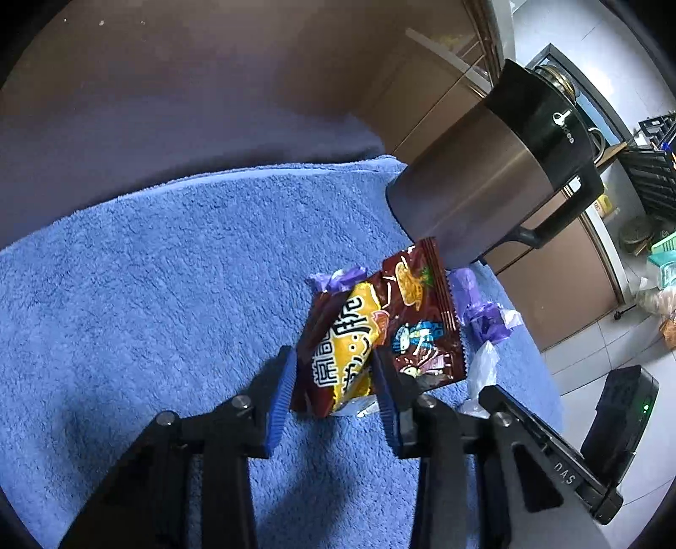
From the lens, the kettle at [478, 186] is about 21.7 centimetres away.
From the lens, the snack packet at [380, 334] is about 11.6 centimetres away.
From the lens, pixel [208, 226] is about 14.8 centimetres away.
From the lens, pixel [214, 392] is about 10.4 centimetres away.
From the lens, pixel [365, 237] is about 22.8 centimetres away.
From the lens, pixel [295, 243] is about 18.1 centimetres away.
